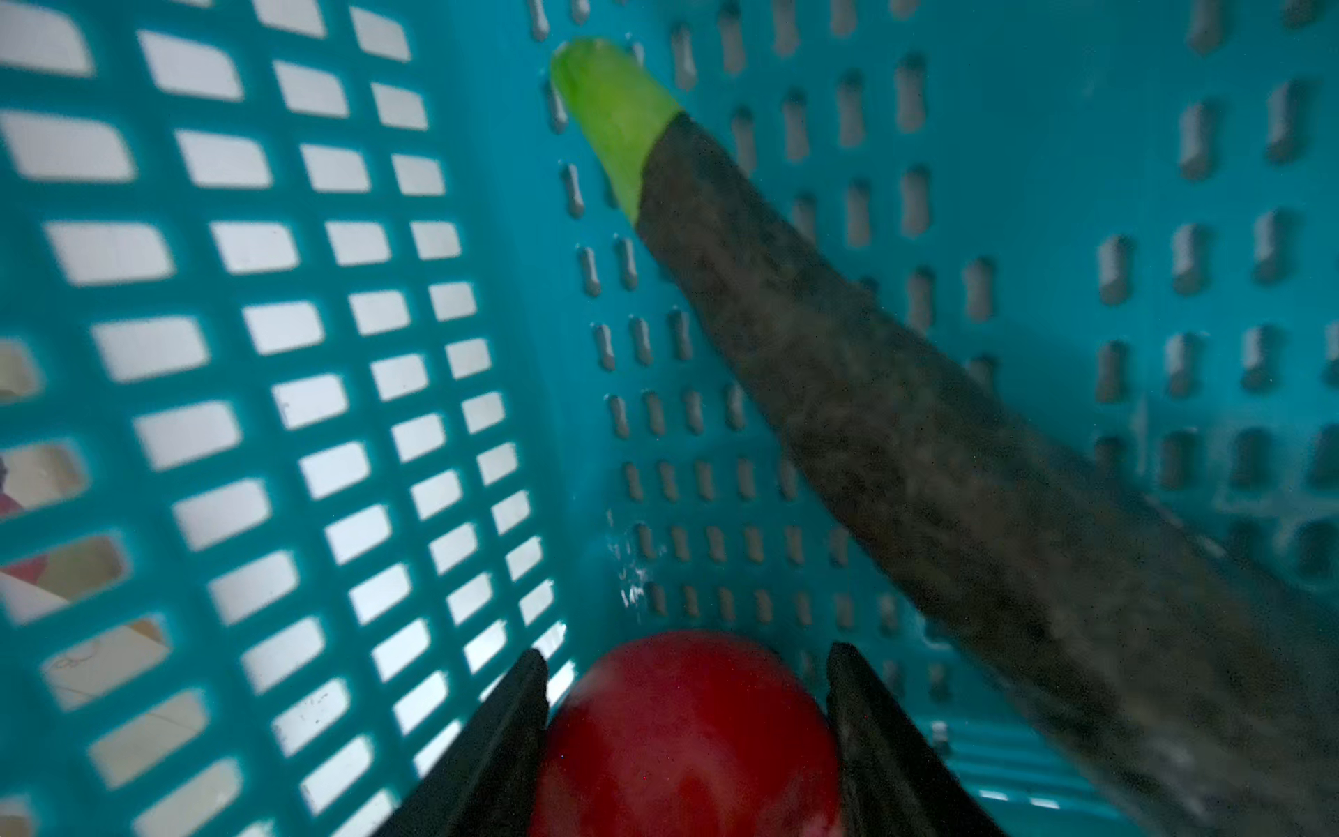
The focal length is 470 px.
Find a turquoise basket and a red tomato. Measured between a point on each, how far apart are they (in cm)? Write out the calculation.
Turquoise basket: at (388, 443), depth ~ 8.0 cm
Red tomato: at (690, 745), depth ~ 7.4 cm
Difference across the image ~ 6.8 cm
Depth difference = 8.0 - 7.4 = 0.6 cm
Total distance = sqrt(difference across the image**2 + depth difference**2) = sqrt(6.8**2 + 0.6**2) = 6.8 cm
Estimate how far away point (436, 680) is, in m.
0.087
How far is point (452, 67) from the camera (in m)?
0.091
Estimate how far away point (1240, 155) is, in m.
0.066
